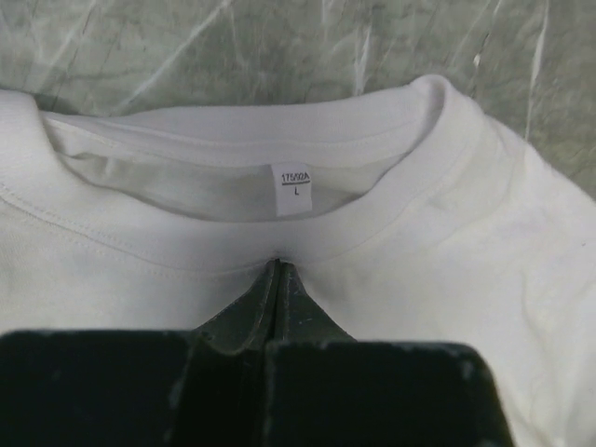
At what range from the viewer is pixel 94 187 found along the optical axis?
4.81 inches

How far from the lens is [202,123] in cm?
13.0

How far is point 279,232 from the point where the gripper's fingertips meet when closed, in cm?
1.5

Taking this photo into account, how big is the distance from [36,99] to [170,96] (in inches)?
1.57

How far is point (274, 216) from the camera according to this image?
148 mm

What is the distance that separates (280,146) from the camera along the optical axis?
0.465ft

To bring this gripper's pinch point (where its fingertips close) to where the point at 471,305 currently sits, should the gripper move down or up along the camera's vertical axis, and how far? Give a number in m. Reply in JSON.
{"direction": "down", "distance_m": 0.026}

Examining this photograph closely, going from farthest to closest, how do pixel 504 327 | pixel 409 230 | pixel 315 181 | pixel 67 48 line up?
1. pixel 504 327
2. pixel 409 230
3. pixel 315 181
4. pixel 67 48

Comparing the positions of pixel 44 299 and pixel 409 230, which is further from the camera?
pixel 409 230

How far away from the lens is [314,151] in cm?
14.7

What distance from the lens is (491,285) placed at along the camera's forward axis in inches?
7.91

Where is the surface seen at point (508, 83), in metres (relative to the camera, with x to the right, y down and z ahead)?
(0.103, -0.069, 0.174)

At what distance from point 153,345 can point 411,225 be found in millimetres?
153

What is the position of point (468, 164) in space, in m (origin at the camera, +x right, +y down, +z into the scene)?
(0.082, -0.029, 0.172)

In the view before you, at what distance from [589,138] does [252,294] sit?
0.214 meters

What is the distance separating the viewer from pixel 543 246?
0.208m

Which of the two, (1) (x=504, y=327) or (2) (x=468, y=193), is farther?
(1) (x=504, y=327)

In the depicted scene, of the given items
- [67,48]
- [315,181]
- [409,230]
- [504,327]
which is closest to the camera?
[67,48]

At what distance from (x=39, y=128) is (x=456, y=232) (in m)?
0.178

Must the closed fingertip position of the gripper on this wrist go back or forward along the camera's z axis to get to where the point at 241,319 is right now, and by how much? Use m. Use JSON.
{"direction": "back", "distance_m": 0.064}

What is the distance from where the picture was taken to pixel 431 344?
33mm

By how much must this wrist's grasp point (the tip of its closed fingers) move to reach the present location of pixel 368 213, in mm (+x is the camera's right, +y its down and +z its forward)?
(38, -23, 13)

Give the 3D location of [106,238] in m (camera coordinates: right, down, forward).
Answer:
(-0.066, 0.005, 0.126)

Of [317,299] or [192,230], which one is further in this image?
[317,299]

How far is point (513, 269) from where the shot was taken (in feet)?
0.672

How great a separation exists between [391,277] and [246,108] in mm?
102

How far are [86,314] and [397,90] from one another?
0.149 meters
